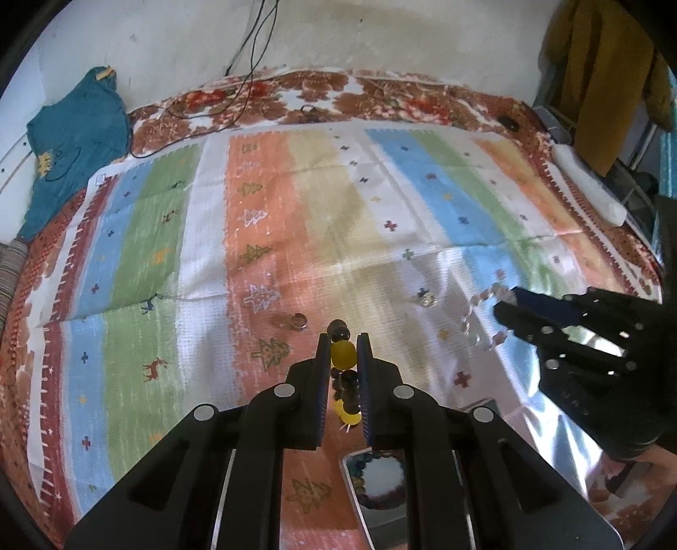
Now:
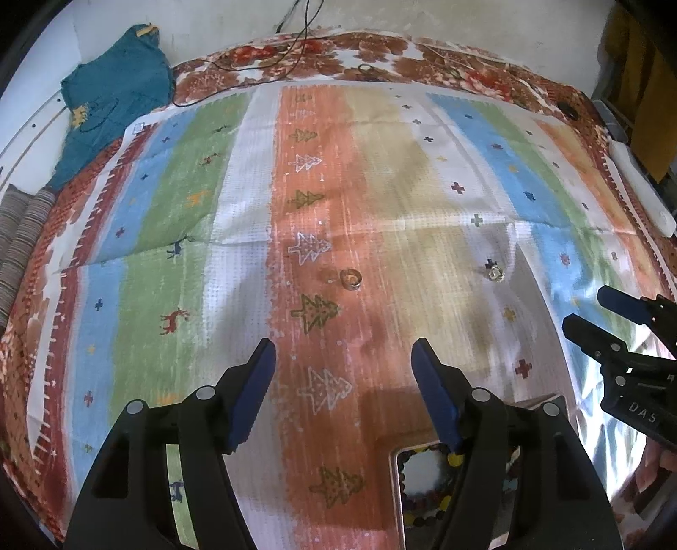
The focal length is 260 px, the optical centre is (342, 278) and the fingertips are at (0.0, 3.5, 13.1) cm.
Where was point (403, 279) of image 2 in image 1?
[342, 317]
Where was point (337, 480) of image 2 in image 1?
[308, 489]
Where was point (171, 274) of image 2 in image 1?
[146, 328]
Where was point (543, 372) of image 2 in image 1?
[483, 381]
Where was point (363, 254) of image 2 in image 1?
[307, 299]
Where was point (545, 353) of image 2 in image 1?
[482, 363]
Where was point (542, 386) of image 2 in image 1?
[483, 392]
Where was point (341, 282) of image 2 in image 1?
[290, 325]
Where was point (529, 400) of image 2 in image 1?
[471, 405]
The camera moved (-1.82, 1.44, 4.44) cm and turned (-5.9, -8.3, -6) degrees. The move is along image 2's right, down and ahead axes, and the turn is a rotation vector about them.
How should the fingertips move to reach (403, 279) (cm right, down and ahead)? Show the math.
In image 1: (342, 317)
Lens distortion: small
Corrected for the turn = (342, 317) rotated by (5.9, 8.3, 6) degrees = (377, 292)
Parallax in x = 377 - 403 = -26 px
Pixels from centre = 377 - 342 = 35 px
Depth = (focal length * move right - pixels from centre * move ahead) / parallax = (260 * (-1.82) - 35 * 4.44) / (-26) = (-473.2 - 155.4) / (-26) = -628.6 / (-26) = 24.2 cm
Right of the camera = (x - centre x) * depth / focal length = (403 - 342) * 24.2 / 260 = 5.7 cm
Down from the camera = (y - centre y) * depth / focal length = (279 - 278) * 24.2 / 260 = 0.1 cm
Offset = (right, down, depth) - fingertips = (5.7, 0.1, 24.2) - (0.0, 3.5, 13.1) = (5.7, -3.4, 11.1) cm
Between the fingers? no
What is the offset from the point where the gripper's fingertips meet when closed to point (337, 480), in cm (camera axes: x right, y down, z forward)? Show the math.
In image 1: (308, 489)
Lens distortion: too large to triangulate
Depth ~ 15.4 cm
Right of the camera ~ -0.4 cm
Down from the camera ~ 15.3 cm
Offset = (right, down, depth) - fingertips = (-0.4, 15.3, 15.4) - (0.0, 3.5, 13.1) = (-0.4, 11.8, 2.3) cm
Between the fingers? no
